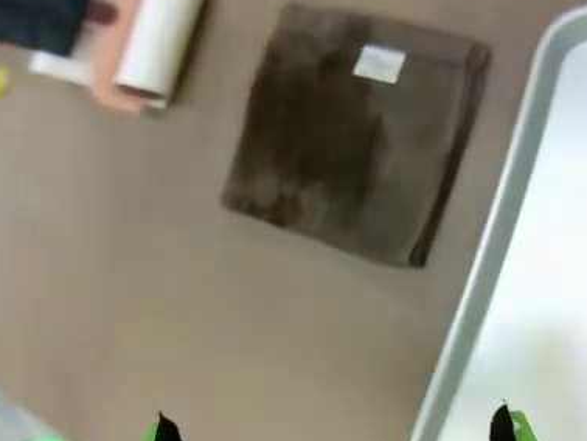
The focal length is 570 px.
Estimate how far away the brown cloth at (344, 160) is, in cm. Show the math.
Physical span ≈ 16.4 cm
Edge pixels: (320, 240), (388, 20)
Span in the image = √((388 - 320)² + (240 - 20)²) = 230 px
Depth = focal length · physical span / span in the image = 570 · 16.4 / 230 = 40.6 cm
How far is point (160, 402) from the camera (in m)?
0.463
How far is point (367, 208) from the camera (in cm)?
38.7
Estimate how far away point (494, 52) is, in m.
0.361
